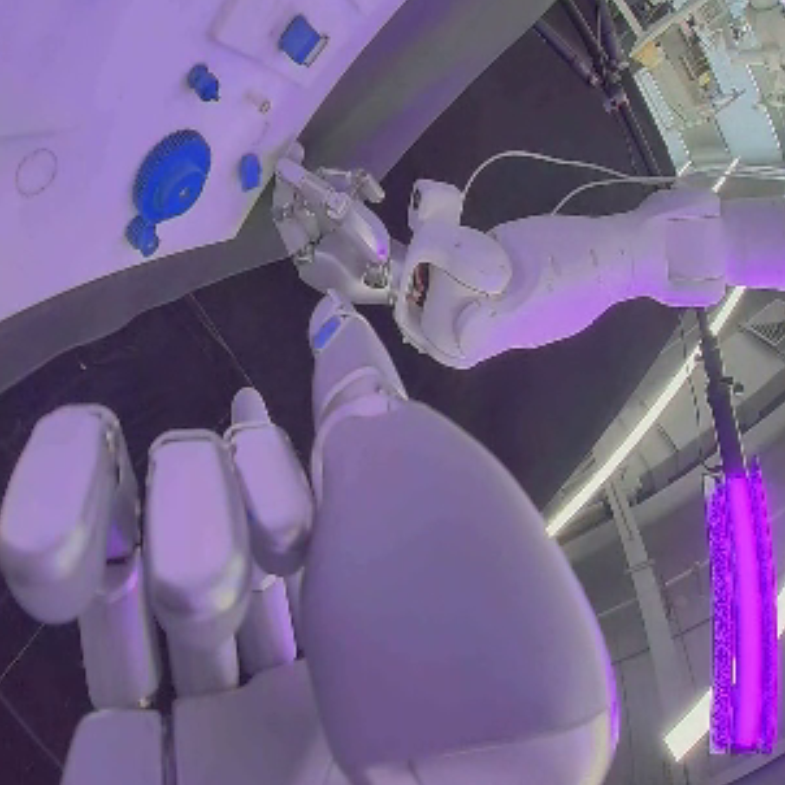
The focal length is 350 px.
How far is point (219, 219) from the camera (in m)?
0.321
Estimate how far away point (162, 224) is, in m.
0.248
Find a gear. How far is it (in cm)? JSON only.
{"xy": [172, 170], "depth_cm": 18.6}
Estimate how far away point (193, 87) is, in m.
0.153
